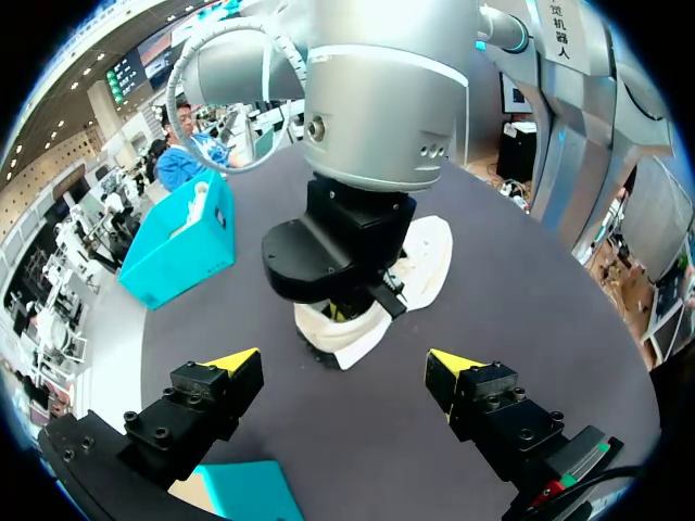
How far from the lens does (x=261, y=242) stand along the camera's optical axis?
511 mm

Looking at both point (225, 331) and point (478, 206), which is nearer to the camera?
point (225, 331)

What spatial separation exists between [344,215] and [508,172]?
7.413 feet

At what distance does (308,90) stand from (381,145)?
0.05 meters

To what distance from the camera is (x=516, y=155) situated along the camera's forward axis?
141.8cm

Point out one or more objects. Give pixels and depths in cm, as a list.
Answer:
- shoe (436,251): 31.3 cm

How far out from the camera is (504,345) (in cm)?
25.7

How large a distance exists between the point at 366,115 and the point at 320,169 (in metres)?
0.04

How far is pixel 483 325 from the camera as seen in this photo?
286mm

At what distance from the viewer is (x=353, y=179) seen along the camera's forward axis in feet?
0.38

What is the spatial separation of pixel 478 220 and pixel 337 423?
446 millimetres

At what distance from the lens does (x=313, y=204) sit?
0.18 metres

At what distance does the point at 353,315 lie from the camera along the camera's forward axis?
0.25m

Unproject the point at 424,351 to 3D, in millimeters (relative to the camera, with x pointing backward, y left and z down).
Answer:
(-287, -108, 117)

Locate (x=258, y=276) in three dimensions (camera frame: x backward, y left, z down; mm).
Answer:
(-443, 174, 21)

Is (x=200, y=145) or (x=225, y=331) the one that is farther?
(x=200, y=145)

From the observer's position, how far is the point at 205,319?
398mm
